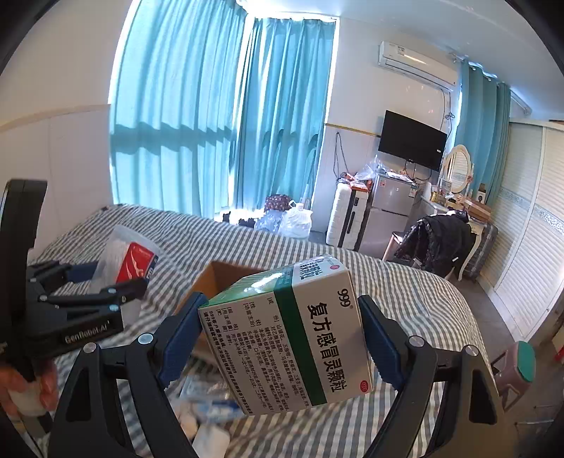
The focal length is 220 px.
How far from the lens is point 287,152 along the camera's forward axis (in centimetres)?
227.1

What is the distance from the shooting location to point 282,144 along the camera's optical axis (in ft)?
7.332

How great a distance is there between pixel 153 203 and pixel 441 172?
2.589 m

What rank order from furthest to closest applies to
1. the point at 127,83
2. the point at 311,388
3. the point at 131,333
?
1. the point at 127,83
2. the point at 131,333
3. the point at 311,388

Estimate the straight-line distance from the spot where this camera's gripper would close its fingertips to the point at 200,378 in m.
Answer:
0.332

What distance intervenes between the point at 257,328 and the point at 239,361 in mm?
22

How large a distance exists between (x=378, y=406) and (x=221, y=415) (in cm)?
25.3

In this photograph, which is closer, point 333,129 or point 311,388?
point 311,388

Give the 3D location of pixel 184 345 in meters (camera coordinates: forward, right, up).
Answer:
(0.079, -0.043, -0.047)

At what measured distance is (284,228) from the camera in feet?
5.835

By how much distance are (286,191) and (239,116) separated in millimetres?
1011

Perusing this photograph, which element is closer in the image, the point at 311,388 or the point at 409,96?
the point at 311,388

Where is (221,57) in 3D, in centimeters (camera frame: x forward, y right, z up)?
(134.2, -52.0, 153.9)

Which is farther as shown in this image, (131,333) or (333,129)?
(333,129)

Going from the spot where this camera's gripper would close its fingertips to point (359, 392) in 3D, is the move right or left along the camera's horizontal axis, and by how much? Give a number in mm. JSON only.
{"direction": "right", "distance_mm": 40}

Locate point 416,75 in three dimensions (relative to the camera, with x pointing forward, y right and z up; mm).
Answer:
(1434, 1376, 1654)

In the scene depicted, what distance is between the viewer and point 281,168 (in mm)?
2372

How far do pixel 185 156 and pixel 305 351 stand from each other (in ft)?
5.305

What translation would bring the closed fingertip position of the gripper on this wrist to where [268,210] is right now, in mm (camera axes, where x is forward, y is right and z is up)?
(2132, -140, 309)

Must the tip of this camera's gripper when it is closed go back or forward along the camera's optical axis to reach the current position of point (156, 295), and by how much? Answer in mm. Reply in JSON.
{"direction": "forward", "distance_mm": 299}

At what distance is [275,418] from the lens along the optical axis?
26.5 centimetres

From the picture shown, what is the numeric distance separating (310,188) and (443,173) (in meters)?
1.513

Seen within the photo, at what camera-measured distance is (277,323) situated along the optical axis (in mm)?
93

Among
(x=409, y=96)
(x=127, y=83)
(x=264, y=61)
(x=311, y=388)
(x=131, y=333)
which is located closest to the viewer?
(x=311, y=388)

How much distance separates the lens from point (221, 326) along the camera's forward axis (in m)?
0.096

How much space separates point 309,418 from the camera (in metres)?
0.263

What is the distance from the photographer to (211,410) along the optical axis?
24.0 cm
